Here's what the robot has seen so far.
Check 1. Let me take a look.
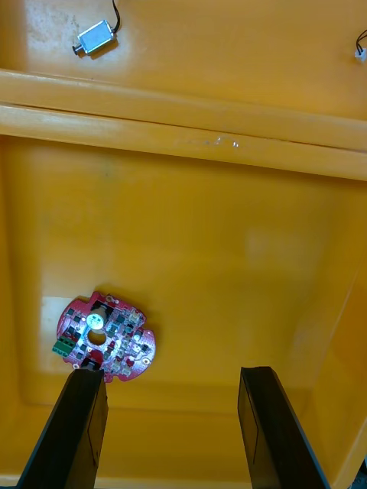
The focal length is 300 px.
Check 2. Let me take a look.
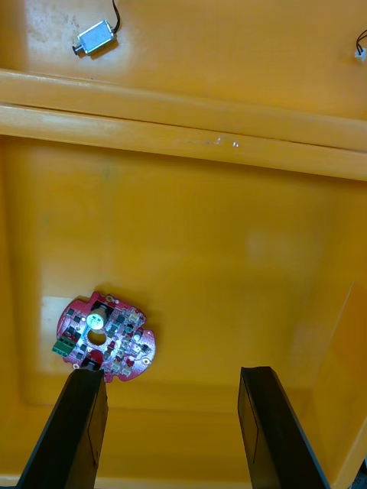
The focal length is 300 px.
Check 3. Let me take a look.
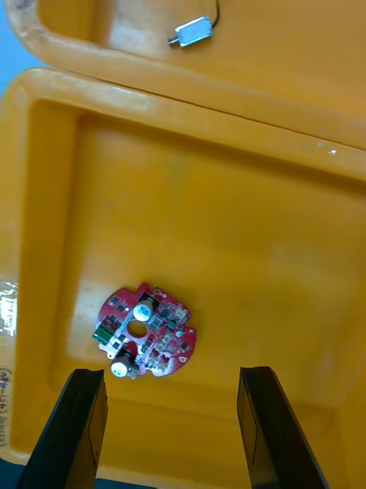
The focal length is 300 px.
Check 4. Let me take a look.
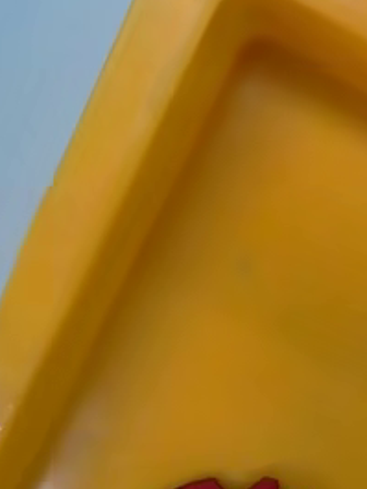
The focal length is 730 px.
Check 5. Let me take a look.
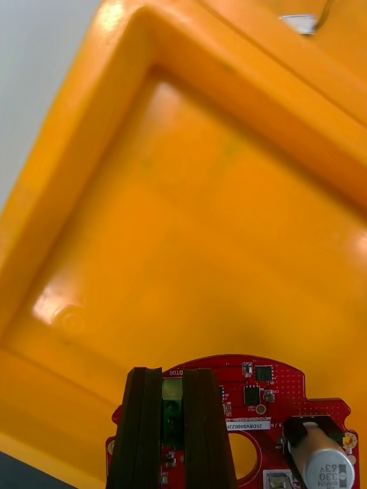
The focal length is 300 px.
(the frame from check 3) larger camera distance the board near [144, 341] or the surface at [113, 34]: the board near [144, 341]
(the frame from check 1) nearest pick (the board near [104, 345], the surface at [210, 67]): the surface at [210, 67]
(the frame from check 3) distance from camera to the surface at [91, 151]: 22 cm
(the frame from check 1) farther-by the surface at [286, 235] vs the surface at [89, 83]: 10 cm
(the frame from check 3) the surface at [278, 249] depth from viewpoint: 25 cm
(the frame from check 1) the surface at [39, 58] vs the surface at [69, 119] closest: the surface at [69, 119]
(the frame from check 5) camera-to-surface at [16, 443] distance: 21 cm
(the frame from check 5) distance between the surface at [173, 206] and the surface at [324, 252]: 12 cm
